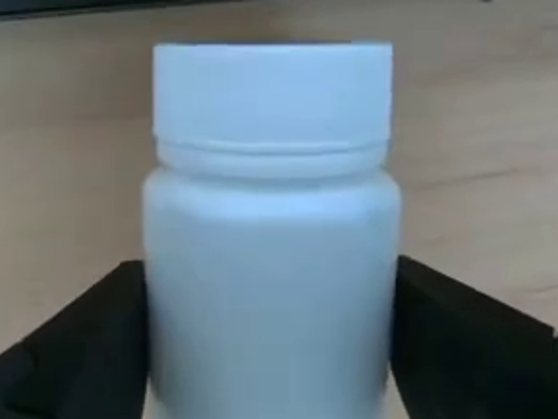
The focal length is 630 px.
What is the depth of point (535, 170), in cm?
11.3
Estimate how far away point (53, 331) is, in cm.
7.8
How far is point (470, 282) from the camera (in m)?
0.12
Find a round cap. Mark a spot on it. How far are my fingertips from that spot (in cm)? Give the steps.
Where the fingertips would meet: at (259, 278), depth ≈ 11.0 cm
Round cap: at (250, 97), depth ≈ 8.0 cm
Ahead = object depth - fingertip depth = 8.0 - 11.0 = -3.0 cm
Right of the fingertips ≈ -0.4 cm
Down from the fingertips ≈ -2.8 cm
Total distance = √(ahead² + right² + down²) = √((-3.0)² + (-0.4)² + (-2.8)²) = 4.1 cm
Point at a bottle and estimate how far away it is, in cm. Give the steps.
Pixel: (271, 194)
Opposite edges: (147, 276), (394, 276)
Size in the image = 394 - 147 = 247 px
Real size ≈ 3.5 cm
Depth = focal length · real size / size in the image = 630 · 3.5 / 247 = 8.9 cm
